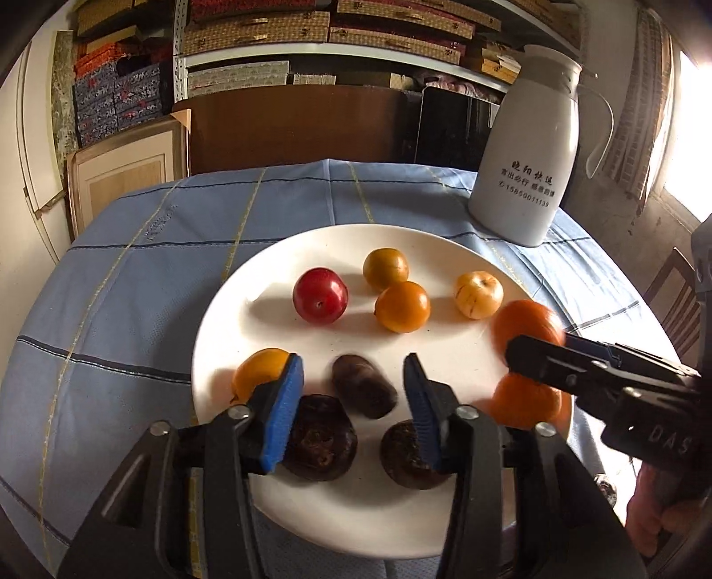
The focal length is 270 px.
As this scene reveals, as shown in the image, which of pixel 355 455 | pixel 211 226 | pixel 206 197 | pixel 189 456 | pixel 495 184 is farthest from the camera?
pixel 206 197

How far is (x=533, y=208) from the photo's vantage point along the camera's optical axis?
0.298 metres

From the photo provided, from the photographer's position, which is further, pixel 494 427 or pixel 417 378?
pixel 417 378

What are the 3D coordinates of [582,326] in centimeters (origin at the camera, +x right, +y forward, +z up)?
(26.4, 22.9, -3.8)

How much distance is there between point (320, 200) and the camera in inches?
14.01

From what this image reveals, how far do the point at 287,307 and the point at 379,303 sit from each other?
0.227ft

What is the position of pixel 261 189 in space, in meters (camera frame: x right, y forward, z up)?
(-0.133, 0.369, 0.152)

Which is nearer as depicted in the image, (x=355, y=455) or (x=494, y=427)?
(x=494, y=427)

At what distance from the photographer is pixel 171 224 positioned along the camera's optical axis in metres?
0.295

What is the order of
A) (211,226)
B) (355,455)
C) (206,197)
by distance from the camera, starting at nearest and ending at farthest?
(355,455), (211,226), (206,197)

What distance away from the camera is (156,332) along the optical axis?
0.181 metres

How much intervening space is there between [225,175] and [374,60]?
0.864 metres

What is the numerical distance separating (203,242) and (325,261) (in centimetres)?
15.1

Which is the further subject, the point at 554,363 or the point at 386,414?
the point at 386,414

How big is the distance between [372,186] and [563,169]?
292mm

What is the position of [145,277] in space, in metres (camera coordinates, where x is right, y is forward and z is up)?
(-0.211, 0.222, 0.016)

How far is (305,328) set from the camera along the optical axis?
0.194 metres

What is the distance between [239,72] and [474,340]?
3.640 ft

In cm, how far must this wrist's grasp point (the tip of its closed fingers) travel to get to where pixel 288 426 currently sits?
4.9

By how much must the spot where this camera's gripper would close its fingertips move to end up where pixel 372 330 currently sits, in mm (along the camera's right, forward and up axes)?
(15, 69, 7)

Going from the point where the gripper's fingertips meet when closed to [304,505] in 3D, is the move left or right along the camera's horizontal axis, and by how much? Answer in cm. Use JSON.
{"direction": "left", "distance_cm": 2.2}

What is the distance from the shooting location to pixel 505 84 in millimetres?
801

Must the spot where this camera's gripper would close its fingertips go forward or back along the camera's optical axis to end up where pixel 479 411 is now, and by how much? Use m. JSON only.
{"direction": "back", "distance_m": 0.056}

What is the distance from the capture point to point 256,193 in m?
0.361

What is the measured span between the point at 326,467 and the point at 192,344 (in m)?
0.136

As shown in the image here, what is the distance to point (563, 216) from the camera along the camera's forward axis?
1.393 ft

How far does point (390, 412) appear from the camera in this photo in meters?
0.151
